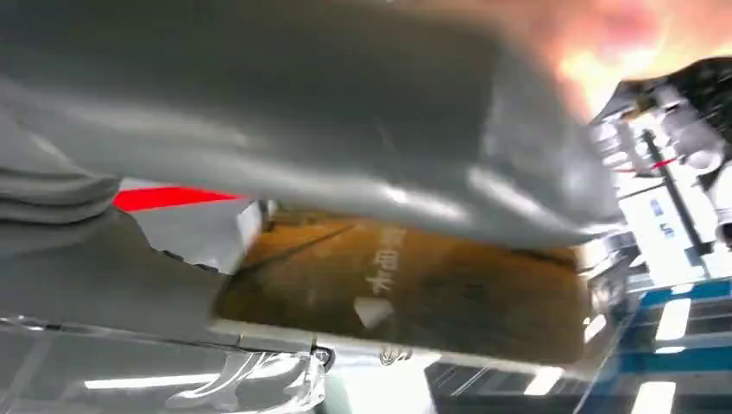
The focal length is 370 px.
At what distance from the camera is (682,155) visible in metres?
1.34

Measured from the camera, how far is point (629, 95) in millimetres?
1485

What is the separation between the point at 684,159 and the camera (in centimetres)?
132.9

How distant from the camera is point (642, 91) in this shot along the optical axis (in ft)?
4.75

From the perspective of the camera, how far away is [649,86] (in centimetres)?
143.4

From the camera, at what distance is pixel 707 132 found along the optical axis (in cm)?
130.6

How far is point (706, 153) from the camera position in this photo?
1.29 metres

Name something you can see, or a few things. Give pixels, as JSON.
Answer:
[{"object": "card", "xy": [406, 294]}]
